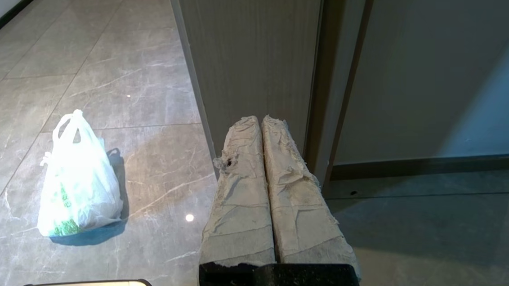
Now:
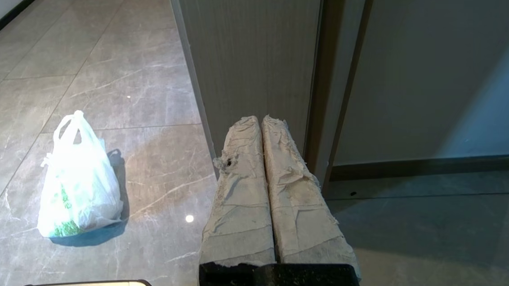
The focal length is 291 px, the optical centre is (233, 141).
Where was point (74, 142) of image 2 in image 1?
[74, 141]
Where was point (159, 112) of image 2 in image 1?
[159, 111]
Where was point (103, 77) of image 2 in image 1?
[103, 76]
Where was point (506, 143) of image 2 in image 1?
[507, 142]
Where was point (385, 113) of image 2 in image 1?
[385, 112]
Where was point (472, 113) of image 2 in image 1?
[472, 112]
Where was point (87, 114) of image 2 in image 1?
[86, 113]
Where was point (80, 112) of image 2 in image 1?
[79, 111]
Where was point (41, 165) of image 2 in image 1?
[41, 164]
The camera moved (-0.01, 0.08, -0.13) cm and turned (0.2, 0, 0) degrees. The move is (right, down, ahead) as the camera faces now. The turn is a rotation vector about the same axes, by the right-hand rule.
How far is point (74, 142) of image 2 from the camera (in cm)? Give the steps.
Same point in image 1: (74, 141)
Lens distortion: small
Corrected for the turn = (74, 141) rotated by (-0.2, 0, 0) degrees = (74, 142)
Disparity in x = 74 - 74 = 0 px, too small to triangulate
Estimated depth ≈ 89.7 cm
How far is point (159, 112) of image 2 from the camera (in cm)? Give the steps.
Same point in image 1: (159, 111)
Lens distortion: small
Corrected for the turn = (159, 111) rotated by (-0.2, 0, 0) degrees = (159, 112)
Disparity in x = 159 - 159 = 0 px, too small to triangulate
Estimated depth ≈ 121.7 cm
